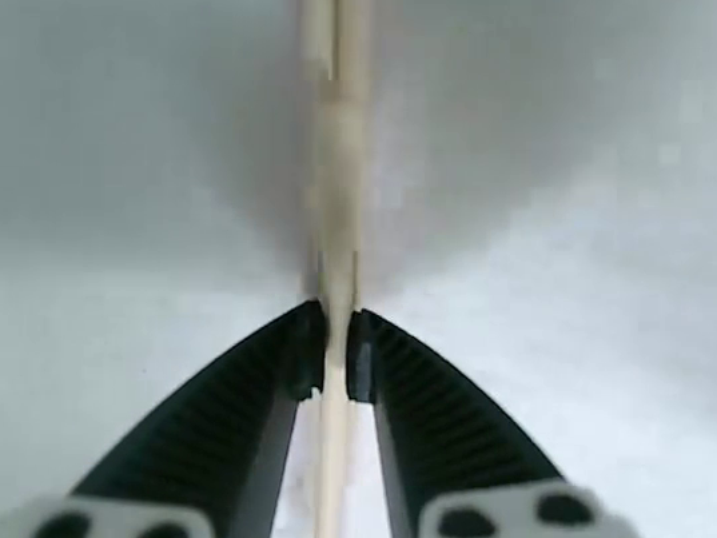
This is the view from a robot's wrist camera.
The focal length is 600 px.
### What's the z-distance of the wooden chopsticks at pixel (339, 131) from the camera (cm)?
About 11.3 cm from the camera.

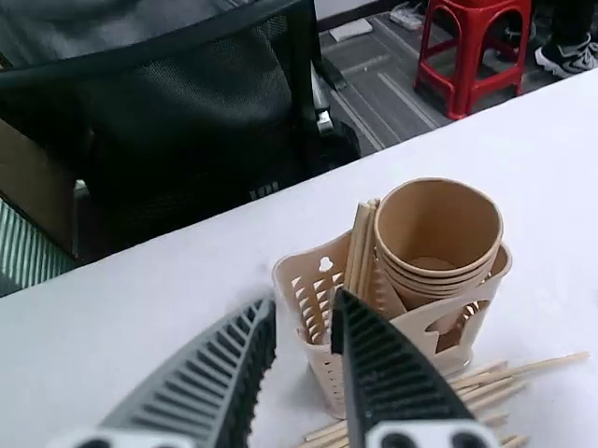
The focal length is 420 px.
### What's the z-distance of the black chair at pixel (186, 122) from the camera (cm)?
About 67.2 cm from the camera.

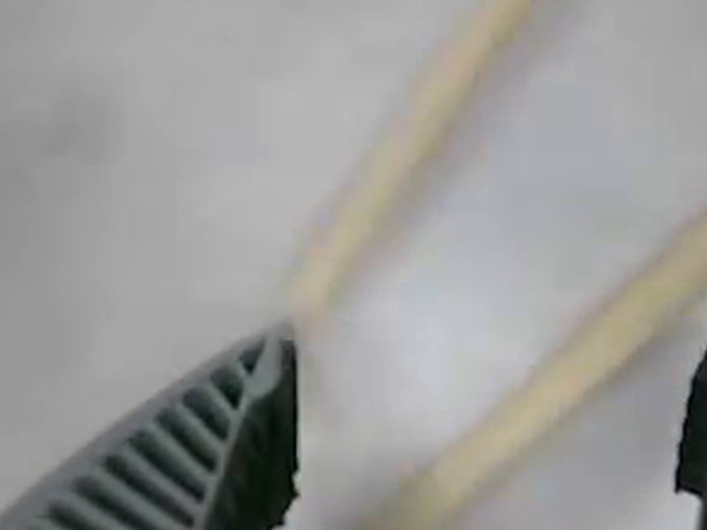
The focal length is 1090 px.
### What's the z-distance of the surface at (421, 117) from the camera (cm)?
About 12.3 cm from the camera.

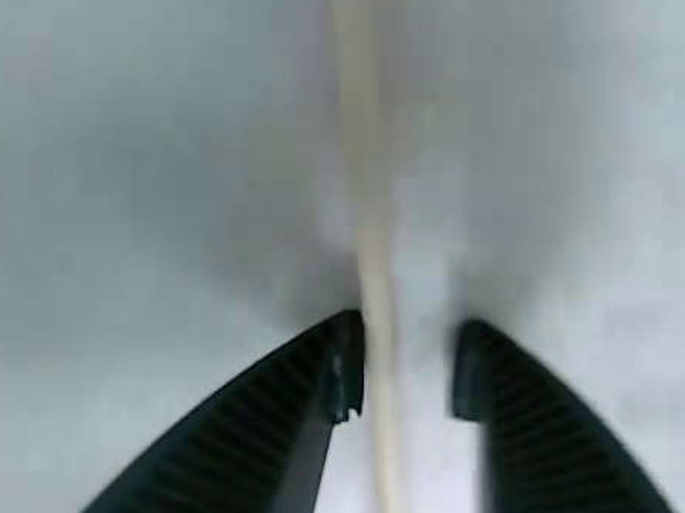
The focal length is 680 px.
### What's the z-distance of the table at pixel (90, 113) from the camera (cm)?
About 11.2 cm from the camera.

